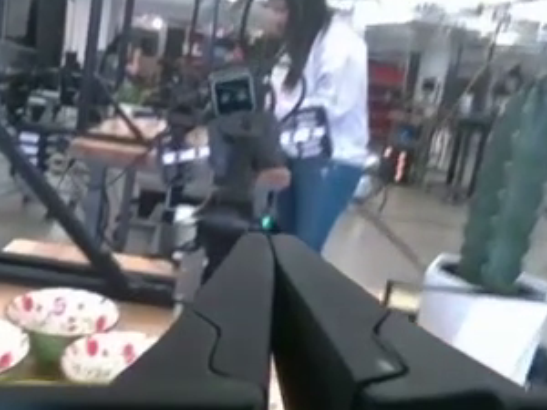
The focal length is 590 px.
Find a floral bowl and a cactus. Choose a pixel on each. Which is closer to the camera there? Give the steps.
Floral bowl: at (61, 314), depth ≈ 65.0 cm
Cactus: at (515, 170), depth ≈ 59.1 cm
Compare the depths: 59.1 < 65.0
Closer to the camera: cactus
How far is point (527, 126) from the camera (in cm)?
58.2
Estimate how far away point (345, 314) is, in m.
0.071
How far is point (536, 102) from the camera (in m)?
0.577
